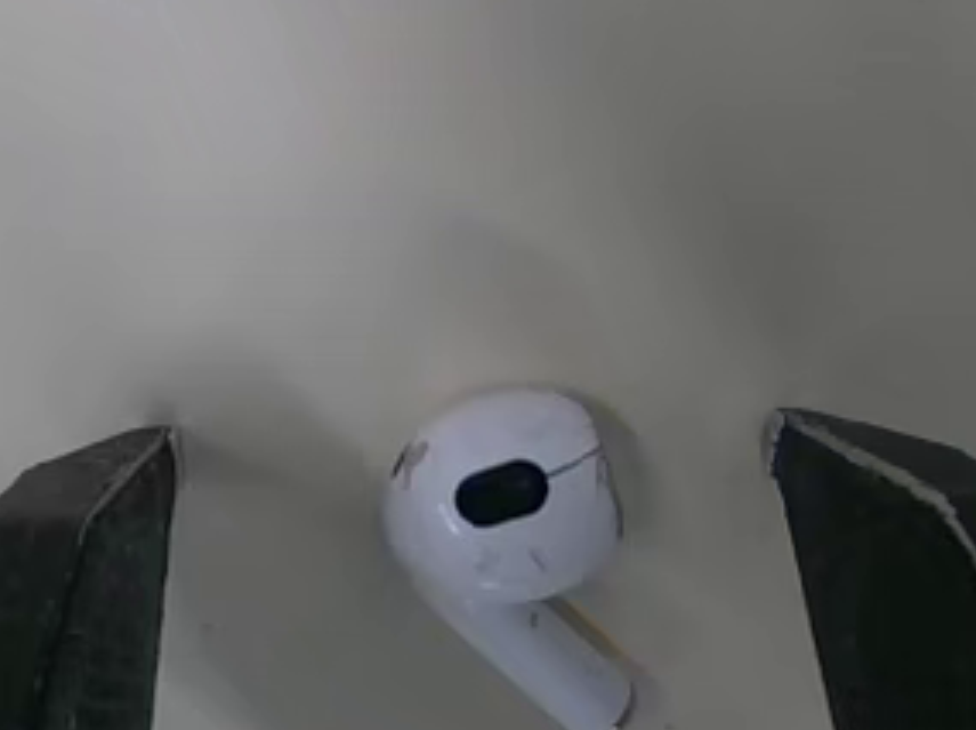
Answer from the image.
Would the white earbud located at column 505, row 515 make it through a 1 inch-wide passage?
Yep
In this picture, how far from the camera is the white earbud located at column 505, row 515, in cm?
9.8 centimeters
